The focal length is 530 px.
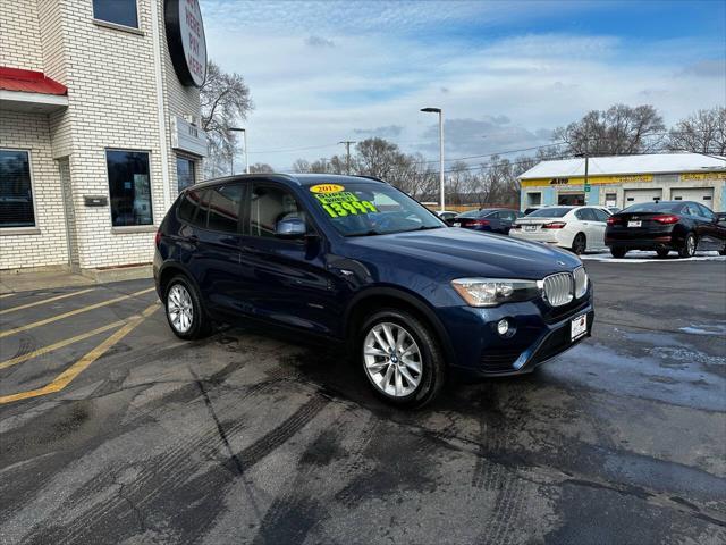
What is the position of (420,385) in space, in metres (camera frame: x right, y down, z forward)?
(0.39, 0.77, 3.61)

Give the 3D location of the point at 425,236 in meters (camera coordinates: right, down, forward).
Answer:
(0.51, -0.29, 4.28)

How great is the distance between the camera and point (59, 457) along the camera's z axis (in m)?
3.23

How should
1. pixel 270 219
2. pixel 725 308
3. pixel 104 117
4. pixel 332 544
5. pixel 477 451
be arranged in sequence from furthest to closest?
pixel 104 117 → pixel 725 308 → pixel 270 219 → pixel 477 451 → pixel 332 544

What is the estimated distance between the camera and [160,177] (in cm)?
1102

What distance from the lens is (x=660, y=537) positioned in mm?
2391

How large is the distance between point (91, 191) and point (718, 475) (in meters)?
10.4

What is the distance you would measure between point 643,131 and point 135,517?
265 feet

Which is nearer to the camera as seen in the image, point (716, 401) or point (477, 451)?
point (477, 451)

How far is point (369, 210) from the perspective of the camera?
461 cm

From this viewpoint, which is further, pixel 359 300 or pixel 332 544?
pixel 359 300

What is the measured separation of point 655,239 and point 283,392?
38.5 feet

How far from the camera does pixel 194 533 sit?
97.7 inches

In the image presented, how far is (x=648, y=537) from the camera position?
2391mm

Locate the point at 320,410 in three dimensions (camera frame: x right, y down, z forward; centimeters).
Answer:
(-31, 100, 384)

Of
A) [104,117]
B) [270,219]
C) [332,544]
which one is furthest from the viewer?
[104,117]

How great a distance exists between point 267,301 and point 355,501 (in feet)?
7.13

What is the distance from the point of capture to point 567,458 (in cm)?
311

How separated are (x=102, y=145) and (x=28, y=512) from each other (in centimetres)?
899

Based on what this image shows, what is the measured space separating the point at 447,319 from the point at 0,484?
9.00ft

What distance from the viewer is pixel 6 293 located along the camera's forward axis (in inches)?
347

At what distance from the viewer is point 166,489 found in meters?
2.84

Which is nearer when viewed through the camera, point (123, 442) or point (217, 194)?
point (123, 442)
